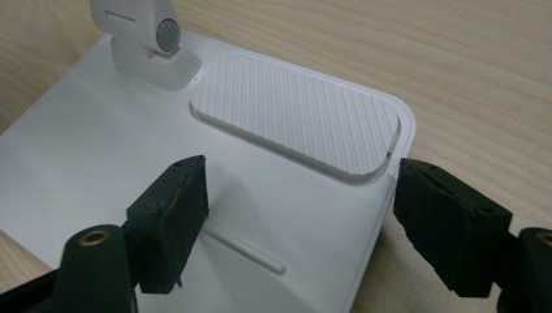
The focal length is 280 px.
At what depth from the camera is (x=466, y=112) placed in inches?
5.32

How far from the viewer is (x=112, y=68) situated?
13.9 cm

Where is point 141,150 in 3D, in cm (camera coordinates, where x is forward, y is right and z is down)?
(11.1, -5.3, -0.2)

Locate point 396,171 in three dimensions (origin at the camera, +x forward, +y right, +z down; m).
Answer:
(0.094, 0.040, 0.005)

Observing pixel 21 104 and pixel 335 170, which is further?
pixel 21 104

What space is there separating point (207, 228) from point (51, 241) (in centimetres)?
5.8

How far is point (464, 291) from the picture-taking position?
0.211 feet

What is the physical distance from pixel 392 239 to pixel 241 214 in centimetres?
6.0

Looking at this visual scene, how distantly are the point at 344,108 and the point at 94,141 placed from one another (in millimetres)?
101

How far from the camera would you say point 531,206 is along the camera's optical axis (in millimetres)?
112

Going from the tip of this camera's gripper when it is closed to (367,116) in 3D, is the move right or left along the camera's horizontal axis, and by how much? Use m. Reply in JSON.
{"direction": "right", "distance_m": 0.024}

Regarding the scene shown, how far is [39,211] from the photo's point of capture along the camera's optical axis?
0.104 meters

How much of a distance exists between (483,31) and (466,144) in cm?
8.0

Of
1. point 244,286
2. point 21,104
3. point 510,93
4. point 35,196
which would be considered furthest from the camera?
point 21,104

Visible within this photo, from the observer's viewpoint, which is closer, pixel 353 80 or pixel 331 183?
pixel 331 183

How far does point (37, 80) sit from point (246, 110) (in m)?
0.151

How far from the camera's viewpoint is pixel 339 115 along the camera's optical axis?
101 mm

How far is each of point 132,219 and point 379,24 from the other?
0.171 meters

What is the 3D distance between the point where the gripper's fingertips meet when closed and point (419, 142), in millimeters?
61

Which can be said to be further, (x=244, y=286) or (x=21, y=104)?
(x=21, y=104)

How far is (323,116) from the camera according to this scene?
0.101 meters

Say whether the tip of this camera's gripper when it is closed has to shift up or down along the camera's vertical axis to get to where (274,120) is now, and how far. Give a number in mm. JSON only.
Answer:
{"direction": "up", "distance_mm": 20}

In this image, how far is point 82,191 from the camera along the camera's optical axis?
0.105 meters

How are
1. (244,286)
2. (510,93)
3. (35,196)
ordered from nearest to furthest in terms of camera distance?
(244,286), (35,196), (510,93)

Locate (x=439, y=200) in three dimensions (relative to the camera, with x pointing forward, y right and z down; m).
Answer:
(0.070, 0.041, 0.011)

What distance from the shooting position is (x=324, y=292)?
82 mm

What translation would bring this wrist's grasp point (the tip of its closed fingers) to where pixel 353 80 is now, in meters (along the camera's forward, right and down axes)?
(0.038, 0.033, -0.047)
